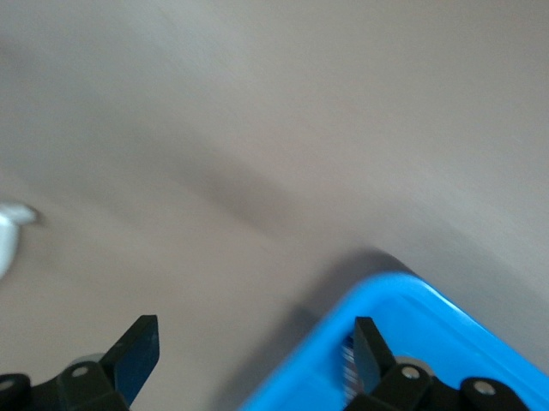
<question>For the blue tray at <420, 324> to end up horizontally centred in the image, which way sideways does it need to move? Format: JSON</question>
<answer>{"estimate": "left"}</answer>
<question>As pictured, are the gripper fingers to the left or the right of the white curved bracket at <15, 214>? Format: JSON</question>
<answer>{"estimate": "right"}</answer>
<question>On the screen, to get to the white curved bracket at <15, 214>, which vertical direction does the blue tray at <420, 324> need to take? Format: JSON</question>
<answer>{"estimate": "up"}</answer>
